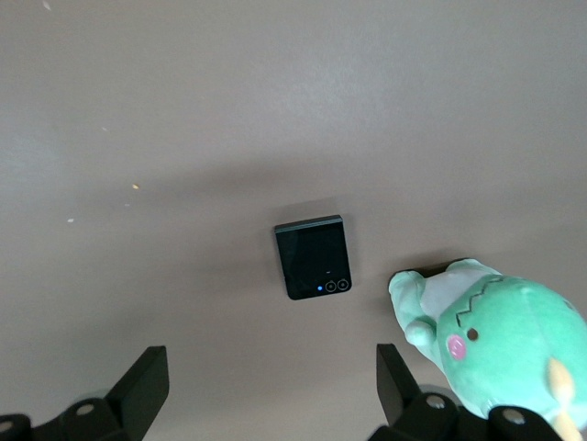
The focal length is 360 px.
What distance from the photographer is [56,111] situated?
0.348 m

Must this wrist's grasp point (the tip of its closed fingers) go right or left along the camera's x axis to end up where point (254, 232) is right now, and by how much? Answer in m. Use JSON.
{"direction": "left", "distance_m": 0.033}

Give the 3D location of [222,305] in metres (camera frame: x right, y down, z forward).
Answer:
(-0.083, 0.095, 0.402)

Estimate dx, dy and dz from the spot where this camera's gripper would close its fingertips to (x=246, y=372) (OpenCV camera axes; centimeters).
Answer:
(-4.9, 12.1, 26.1)

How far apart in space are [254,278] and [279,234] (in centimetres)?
6.2

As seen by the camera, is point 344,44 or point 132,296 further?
point 132,296

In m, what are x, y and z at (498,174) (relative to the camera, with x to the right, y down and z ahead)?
(0.211, -0.050, 0.366)

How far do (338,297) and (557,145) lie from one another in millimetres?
276

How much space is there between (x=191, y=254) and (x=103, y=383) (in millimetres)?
205

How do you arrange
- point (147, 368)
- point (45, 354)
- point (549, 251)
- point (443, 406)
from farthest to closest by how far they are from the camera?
point (45, 354) → point (549, 251) → point (147, 368) → point (443, 406)

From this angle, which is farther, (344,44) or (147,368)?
(344,44)

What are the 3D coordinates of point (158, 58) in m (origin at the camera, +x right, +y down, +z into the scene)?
(-0.131, -0.156, 0.336)

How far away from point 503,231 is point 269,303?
269mm

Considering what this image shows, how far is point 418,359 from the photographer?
423 millimetres

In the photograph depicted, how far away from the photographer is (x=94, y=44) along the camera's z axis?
0.333 metres

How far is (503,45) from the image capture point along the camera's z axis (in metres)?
0.335

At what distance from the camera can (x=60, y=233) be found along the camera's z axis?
0.379 m

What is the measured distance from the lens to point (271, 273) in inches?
15.49

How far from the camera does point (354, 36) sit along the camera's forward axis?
33.3cm

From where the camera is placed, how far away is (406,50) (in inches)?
13.22

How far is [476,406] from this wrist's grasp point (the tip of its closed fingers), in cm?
18.0

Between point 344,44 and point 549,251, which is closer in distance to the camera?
point 344,44

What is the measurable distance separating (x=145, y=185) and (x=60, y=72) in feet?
0.429

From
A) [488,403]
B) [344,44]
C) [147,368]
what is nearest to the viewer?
[147,368]

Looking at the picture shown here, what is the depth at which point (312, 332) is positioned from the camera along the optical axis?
0.412m

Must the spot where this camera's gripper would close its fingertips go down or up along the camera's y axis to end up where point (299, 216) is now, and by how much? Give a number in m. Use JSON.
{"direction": "up", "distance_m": 0.066}

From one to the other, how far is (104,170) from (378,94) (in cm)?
28.8
